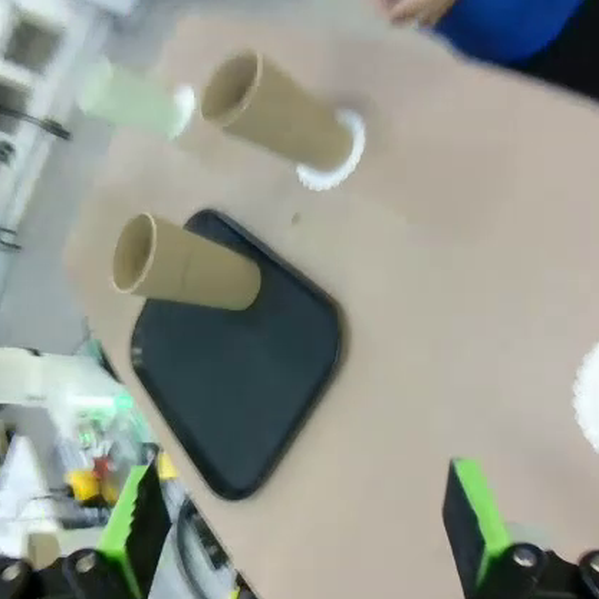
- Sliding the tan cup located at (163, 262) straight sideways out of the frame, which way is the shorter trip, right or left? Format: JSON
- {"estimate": "left"}
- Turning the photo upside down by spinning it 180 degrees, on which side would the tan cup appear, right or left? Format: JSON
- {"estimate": "right"}
